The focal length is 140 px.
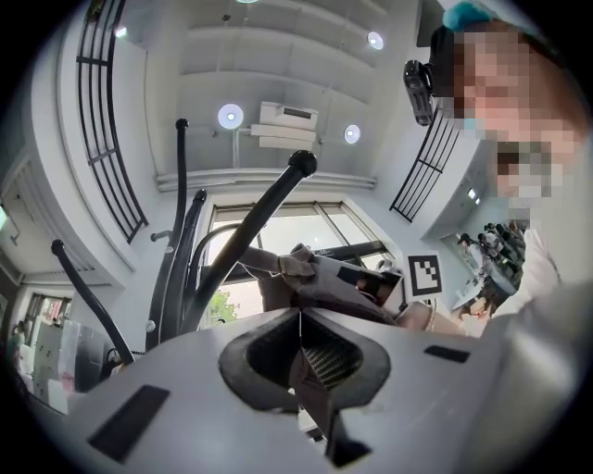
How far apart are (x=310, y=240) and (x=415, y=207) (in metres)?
3.097

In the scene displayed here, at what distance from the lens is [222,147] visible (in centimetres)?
298.1

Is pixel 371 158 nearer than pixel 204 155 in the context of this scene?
No

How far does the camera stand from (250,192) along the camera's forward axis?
3.059 m

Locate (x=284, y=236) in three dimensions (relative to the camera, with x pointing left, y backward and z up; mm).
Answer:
(264, -2727, 30)

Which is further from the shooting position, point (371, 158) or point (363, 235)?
point (371, 158)

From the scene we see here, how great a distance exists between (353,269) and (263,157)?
4006 mm

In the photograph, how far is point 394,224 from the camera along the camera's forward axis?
10.505 feet

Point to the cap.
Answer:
[305, 277]

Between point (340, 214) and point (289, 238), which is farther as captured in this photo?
point (340, 214)

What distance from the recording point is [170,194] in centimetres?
252.3

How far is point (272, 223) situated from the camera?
2953mm

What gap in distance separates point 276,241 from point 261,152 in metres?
2.461

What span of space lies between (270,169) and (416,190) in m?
3.865

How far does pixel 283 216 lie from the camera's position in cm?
323.9

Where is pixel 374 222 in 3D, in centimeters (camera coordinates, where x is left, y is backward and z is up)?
(-182.8, -310.8, 37.1)

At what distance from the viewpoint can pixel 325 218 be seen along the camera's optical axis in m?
3.343

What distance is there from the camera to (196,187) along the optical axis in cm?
263.5
